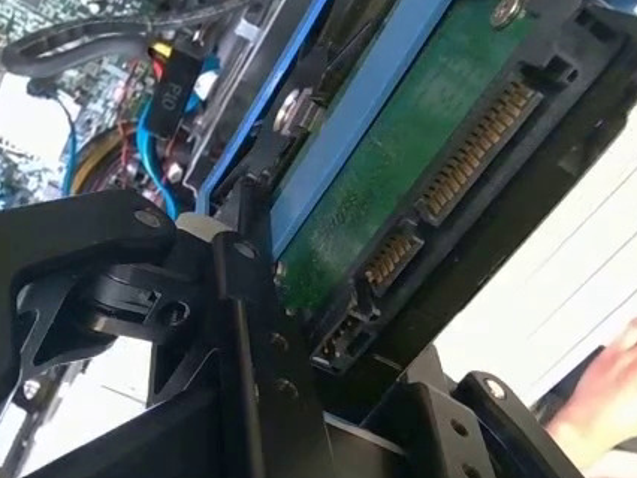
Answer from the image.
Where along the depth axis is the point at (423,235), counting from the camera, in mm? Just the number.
102
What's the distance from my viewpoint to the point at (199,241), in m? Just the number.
0.115
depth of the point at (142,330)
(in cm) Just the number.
10.3
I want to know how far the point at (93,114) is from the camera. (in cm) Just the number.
34.5
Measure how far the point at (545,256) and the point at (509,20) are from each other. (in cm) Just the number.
36.1
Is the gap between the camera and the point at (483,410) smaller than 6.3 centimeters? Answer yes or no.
No.
